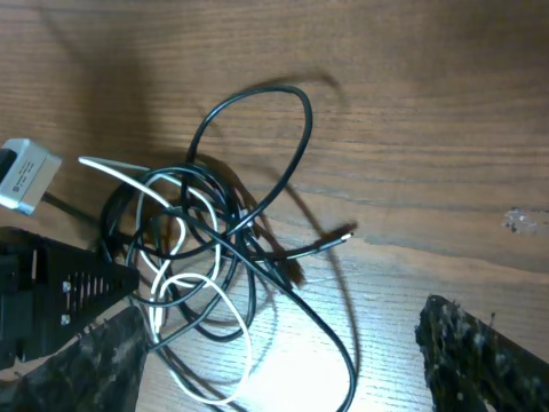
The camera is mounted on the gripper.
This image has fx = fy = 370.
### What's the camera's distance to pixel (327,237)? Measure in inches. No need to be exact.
I'd estimate 11 inches.

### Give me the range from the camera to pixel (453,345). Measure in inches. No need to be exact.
3 inches.

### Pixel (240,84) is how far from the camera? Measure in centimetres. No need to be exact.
28 centimetres from the camera.

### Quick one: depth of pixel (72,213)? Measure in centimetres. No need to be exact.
Estimated at 34 centimetres.

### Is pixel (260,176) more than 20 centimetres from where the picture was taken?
yes

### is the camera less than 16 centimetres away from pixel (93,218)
no

